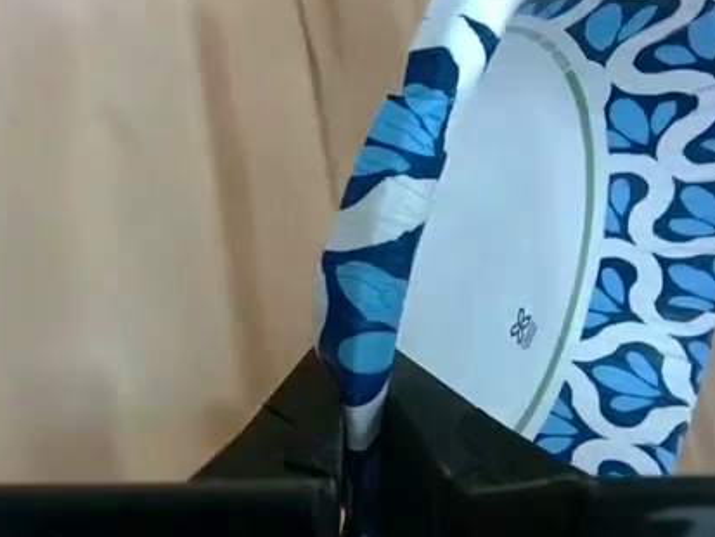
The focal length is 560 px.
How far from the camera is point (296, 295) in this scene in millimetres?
201

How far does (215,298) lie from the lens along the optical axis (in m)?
0.192

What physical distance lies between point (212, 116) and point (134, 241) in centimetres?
5.6

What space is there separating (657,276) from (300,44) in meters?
0.155

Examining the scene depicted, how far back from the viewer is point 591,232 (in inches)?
7.40

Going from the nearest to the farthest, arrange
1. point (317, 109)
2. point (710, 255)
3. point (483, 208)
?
point (483, 208)
point (710, 255)
point (317, 109)

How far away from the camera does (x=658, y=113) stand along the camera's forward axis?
0.582ft

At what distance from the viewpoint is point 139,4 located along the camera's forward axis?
20.9 cm

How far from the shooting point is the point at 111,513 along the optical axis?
0.033 m

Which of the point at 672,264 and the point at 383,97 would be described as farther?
the point at 383,97

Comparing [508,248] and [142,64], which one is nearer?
[508,248]

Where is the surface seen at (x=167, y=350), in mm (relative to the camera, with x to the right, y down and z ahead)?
(-64, 27, 183)

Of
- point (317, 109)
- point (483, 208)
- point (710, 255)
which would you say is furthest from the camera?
point (317, 109)

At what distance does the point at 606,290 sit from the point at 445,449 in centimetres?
14.5

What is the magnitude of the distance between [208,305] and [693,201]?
0.161 m

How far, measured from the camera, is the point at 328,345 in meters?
0.083

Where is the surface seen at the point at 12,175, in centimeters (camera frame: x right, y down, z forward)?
(-11.6, -3.1, 18.0)

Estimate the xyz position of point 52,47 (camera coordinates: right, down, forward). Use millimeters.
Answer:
(-110, -80, 195)

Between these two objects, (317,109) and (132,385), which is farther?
(317,109)

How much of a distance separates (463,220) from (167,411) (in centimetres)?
11.1

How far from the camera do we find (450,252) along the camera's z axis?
0.151m

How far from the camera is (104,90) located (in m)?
0.197
